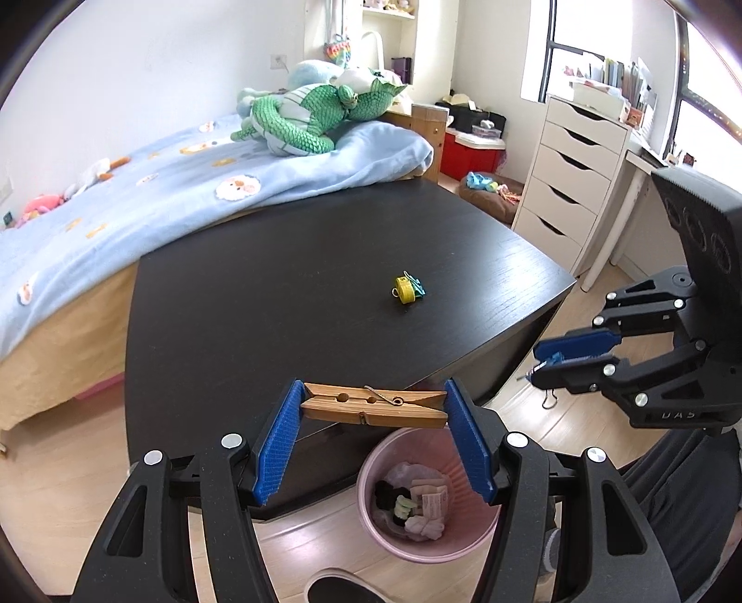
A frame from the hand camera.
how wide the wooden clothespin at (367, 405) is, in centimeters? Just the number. 1.5
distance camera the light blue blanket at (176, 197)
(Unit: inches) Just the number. 15.9
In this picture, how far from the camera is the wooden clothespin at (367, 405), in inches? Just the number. 4.3
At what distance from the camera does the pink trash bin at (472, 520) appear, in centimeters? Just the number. 34.8
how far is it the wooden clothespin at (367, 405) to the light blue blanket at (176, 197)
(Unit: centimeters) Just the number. 53.4
